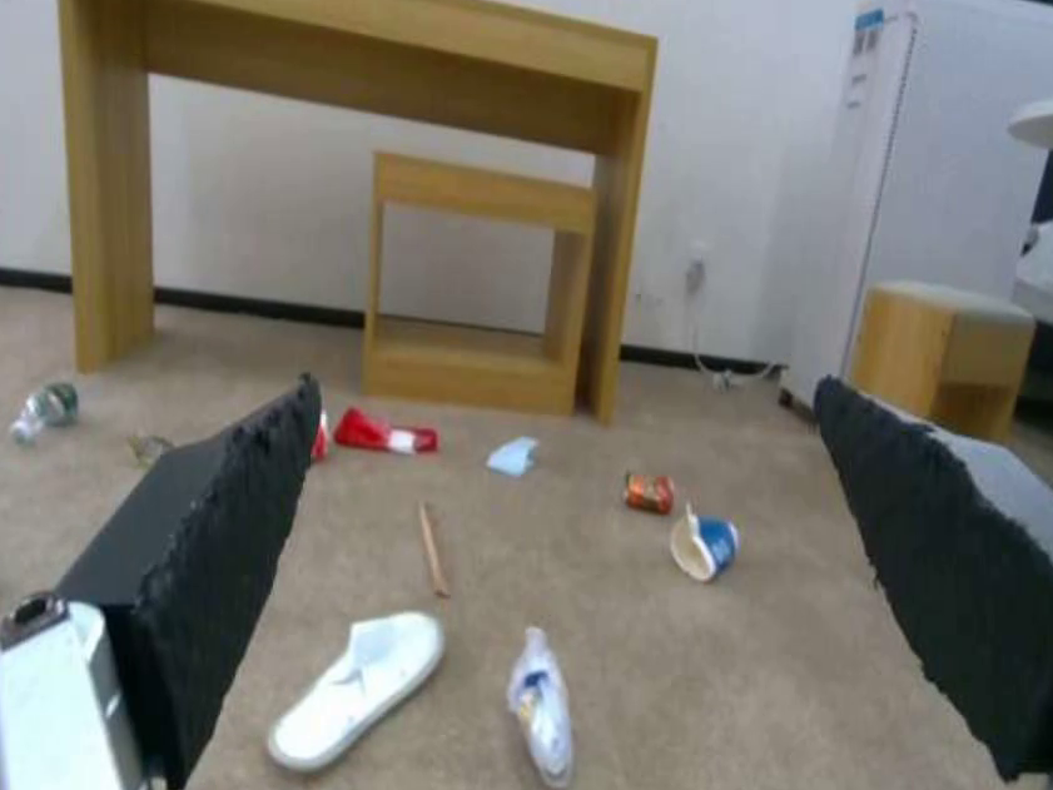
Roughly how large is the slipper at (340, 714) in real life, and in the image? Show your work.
Physical size ~ 22.8 cm
Edges: (297, 770), (419, 614)
Size in the image = sqrt((419 - 297)**2 + (770 - 614)**2) = 198 px
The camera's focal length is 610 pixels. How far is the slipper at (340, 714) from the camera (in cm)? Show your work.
Depth = focal length * physical size / size in the image = 610 * 22.8 / 198 = 70.2 cm
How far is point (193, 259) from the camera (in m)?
1.977
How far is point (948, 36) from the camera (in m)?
1.607
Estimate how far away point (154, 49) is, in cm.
159.1
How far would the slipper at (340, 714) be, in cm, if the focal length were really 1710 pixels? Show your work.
Depth = focal length * physical size / size in the image = 1710 * 22.8 / 198 = 196.9 cm
